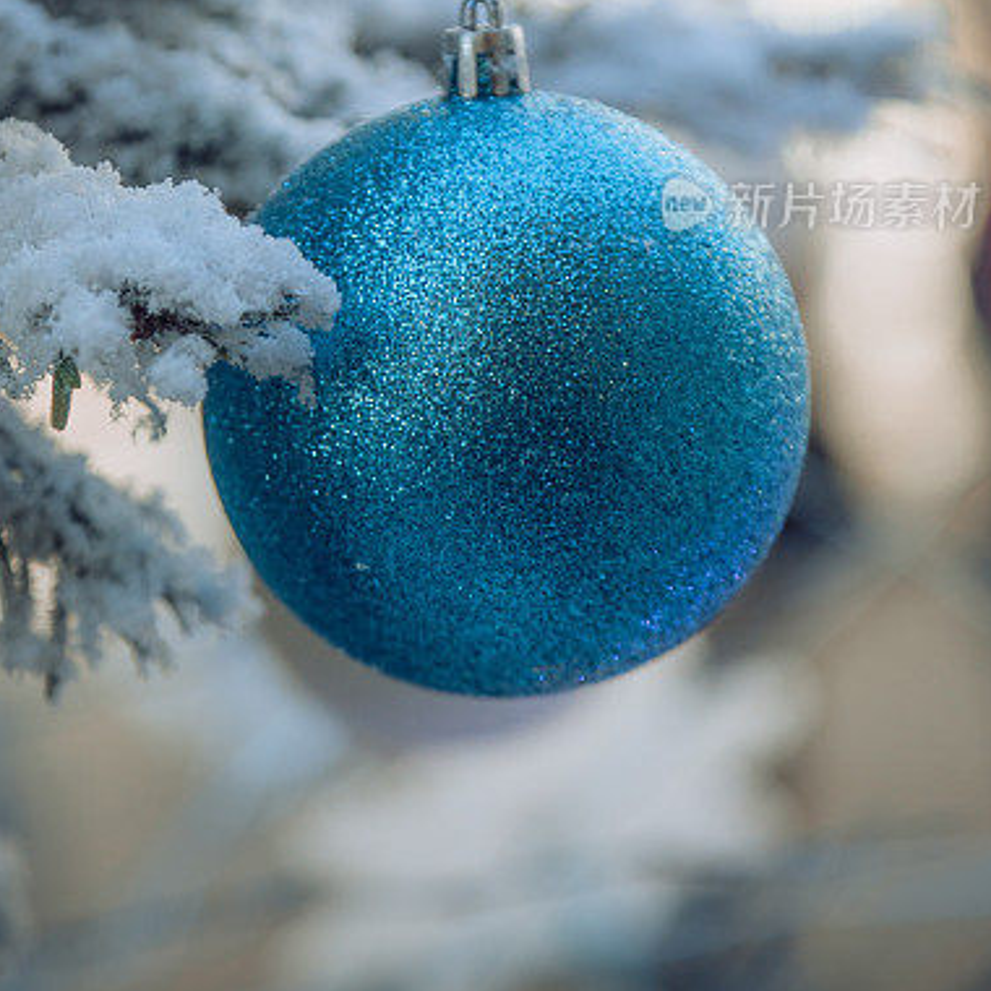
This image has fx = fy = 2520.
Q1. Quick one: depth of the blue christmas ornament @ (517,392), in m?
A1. 0.322 meters.

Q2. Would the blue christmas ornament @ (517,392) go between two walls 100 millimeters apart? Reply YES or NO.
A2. YES.

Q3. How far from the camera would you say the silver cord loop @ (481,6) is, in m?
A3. 0.365 meters.

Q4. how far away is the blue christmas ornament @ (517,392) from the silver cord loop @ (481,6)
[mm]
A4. 69 millimeters.

